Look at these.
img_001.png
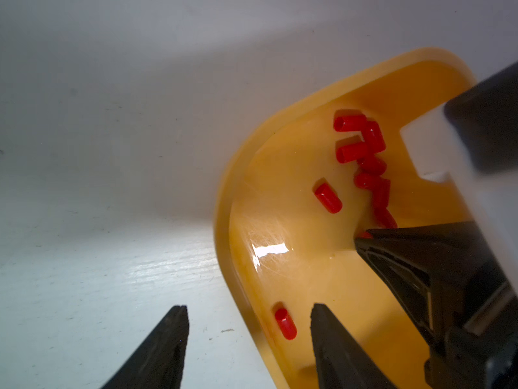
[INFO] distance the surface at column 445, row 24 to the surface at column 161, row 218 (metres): 0.268
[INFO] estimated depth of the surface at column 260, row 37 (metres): 0.135
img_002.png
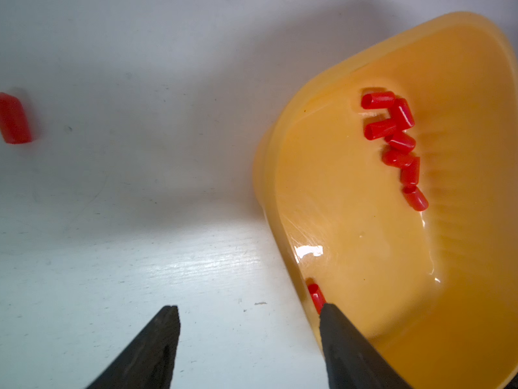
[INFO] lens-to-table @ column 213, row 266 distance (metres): 0.159
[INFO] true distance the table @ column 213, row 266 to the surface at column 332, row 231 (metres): 0.098
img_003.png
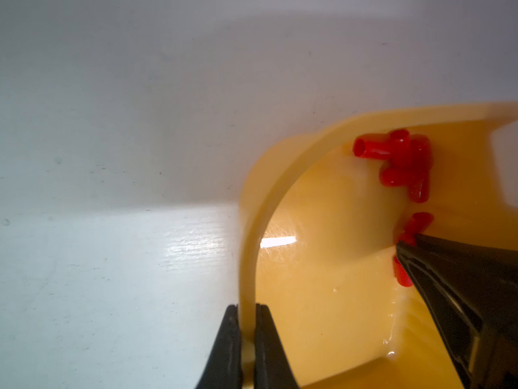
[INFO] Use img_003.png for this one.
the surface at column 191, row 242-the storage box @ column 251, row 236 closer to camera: storage box @ column 251, row 236
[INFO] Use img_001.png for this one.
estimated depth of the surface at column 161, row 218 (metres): 0.135
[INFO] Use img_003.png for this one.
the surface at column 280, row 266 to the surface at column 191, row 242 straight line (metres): 0.065
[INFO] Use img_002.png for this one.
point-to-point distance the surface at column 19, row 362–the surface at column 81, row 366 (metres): 0.034
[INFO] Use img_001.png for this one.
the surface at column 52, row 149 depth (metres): 0.110
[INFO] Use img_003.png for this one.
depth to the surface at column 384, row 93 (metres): 0.139
